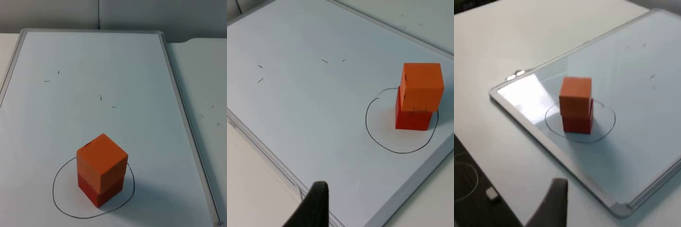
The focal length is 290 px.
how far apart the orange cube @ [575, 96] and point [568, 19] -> 48.5 cm.
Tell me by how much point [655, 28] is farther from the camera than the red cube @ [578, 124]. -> 29.0 cm.
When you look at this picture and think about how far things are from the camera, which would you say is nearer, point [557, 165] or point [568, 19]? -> Point [557, 165].
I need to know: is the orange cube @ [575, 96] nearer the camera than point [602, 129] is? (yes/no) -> Yes.
